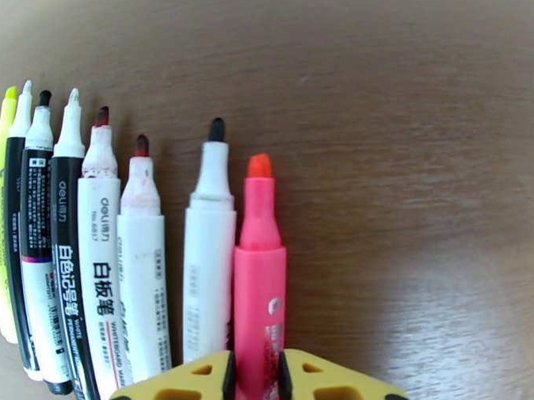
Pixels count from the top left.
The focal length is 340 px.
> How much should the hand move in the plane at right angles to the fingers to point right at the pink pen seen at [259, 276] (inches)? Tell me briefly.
0.1 inches left and 1.1 inches up, then it's aligned.
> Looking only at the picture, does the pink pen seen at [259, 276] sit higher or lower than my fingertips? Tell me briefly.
The pink pen seen at [259, 276] is higher in the picture.
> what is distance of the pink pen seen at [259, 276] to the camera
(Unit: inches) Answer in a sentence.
It's about 3.3 inches away.
